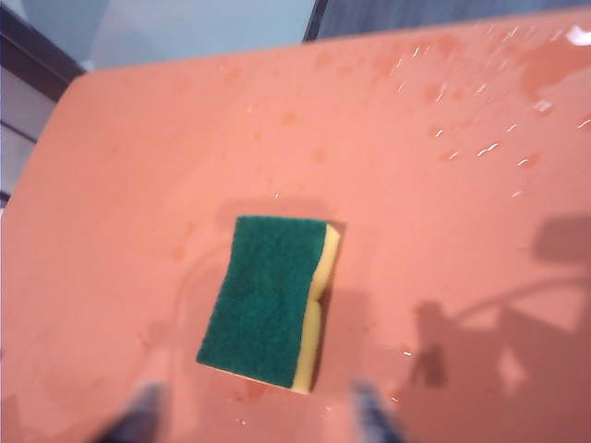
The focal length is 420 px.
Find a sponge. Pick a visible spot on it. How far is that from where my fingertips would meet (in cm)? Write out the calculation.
Where the fingertips would meet: at (261, 383), depth: about 9.6 cm
Sponge: at (263, 329), depth: about 25.7 cm
Forward = object depth - fingertip depth = 25.7 - 9.6 = 16.1 cm
Right of the fingertips: about -1.4 cm
Down from the fingertips: about 3.0 cm
Straight-line distance = sqrt(forward^2 + right^2 + down^2) = sqrt(16.1^2 + (-1.4)^2 + 3.0^2) = 16.4 cm
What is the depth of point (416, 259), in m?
0.264
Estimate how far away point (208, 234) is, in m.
0.343
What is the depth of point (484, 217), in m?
0.257
